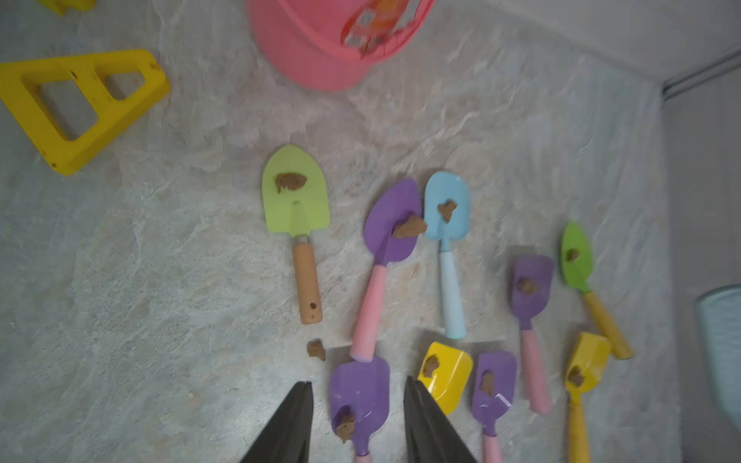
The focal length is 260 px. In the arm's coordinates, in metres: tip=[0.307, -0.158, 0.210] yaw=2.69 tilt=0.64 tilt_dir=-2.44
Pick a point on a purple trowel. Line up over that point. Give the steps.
Purple trowel: at (359, 395)
Spot straight below the gripper: (309, 314)
Gap right in the picture ≈ 0.059 m
Gap up in the picture ≈ -0.088 m
Picture right, in the arm's axes = (cos(yaw), sin(yaw)) = (cos(2.69), sin(2.69)) = (-0.900, 0.436)
Picture up, in the arm's axes = (-sin(yaw), cos(yaw)) = (-0.436, -0.900)
Move = gap right × picture right + gap up × picture up = 0.059 × (-0.900, 0.436) + (-0.088) × (-0.436, -0.900) = (-0.015, 0.105) m
Target = tip + move = (0.307, -0.158) + (-0.015, 0.105) = (0.292, -0.053) m
Length of the move = √((-0.015)² + 0.105²) = 0.106 m
Lined up before moving (within 0.02 m)? 0.106 ≥ 0.02, so no
